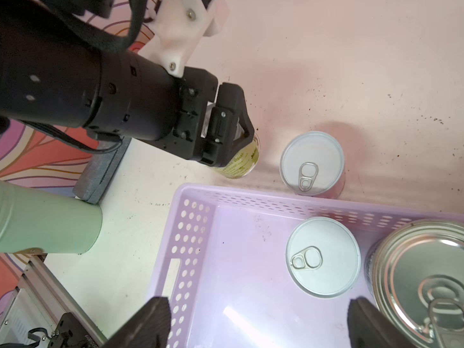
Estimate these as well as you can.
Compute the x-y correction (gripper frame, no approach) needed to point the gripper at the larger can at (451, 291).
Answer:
0.126 metres right / 0.035 metres down
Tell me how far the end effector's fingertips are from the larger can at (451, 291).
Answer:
0.136 metres
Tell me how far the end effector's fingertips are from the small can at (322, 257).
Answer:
0.143 metres
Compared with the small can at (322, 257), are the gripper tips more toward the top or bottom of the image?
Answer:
bottom
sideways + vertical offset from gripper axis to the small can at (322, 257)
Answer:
0.061 metres right / 0.073 metres down
